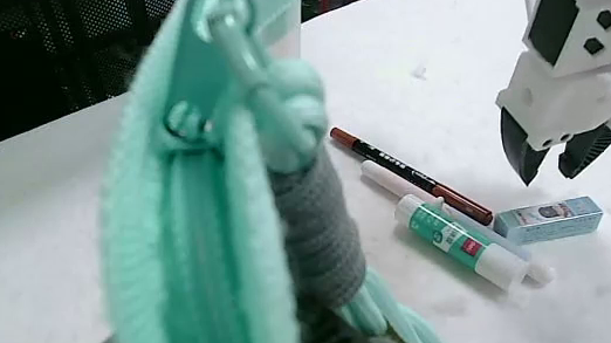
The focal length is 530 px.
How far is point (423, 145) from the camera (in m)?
0.43
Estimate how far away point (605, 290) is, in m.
0.31
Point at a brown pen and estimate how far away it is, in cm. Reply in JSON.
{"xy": [468, 206], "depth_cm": 35.8}
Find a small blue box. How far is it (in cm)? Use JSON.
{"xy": [575, 217], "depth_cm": 32.8}
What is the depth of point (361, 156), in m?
0.43
